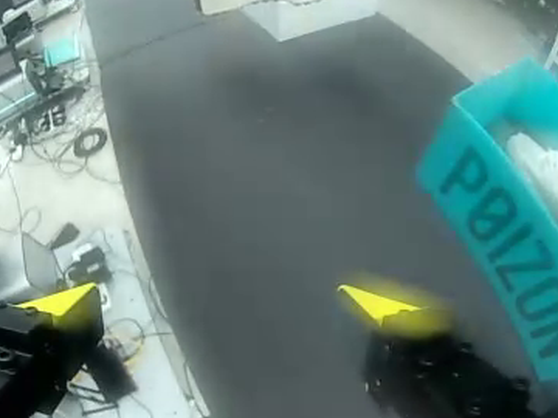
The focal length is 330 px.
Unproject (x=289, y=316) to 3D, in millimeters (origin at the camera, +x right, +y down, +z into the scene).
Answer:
(15, 131, 384)

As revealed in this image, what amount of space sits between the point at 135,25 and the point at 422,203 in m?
0.796

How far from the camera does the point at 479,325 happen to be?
0.367 m

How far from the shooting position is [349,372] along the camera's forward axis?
351mm

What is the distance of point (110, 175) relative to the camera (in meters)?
1.387

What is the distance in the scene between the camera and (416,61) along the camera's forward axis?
61.2 cm

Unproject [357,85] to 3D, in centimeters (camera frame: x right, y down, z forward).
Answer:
(15.2, -22.3, 56.8)

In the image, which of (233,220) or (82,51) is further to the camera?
(82,51)

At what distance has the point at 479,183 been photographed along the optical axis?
352 mm

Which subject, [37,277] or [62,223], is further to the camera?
[62,223]

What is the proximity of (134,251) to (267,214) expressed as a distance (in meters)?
0.834

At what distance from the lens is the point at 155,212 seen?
0.449 metres

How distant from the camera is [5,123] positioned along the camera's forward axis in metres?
1.462

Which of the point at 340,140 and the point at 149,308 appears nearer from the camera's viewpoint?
the point at 340,140

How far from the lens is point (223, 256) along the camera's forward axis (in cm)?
41.9

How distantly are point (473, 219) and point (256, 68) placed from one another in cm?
46.8

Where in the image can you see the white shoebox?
(318, 6)

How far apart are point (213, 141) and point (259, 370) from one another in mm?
348

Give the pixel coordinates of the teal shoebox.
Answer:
[527, 246]
